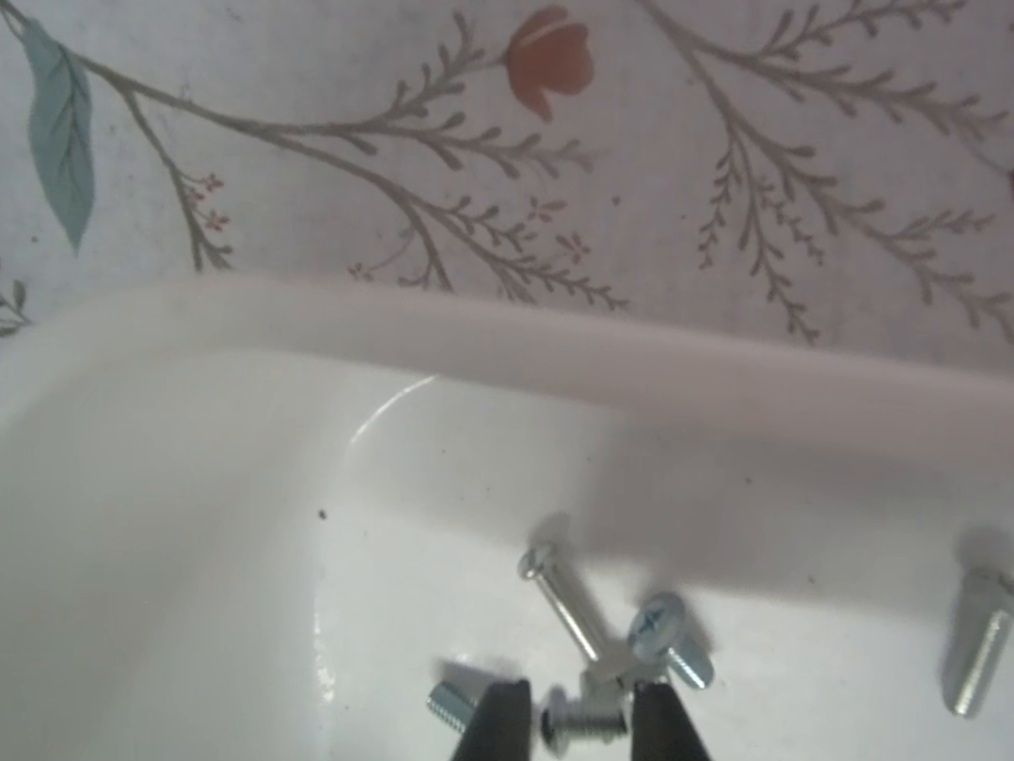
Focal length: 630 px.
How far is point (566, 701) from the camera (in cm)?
12.2
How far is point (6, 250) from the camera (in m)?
0.13
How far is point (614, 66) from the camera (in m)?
0.11
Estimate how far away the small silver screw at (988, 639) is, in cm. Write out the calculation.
Real size ≈ 2.6 cm
Edge pixels: (971, 717), (1004, 573)
Size in the image = √((1004 − 971)² + (717 − 573)²) = 148 px
Depth = focal length × real size / size in the image = 630 × 2.6 / 148 = 11.1 cm
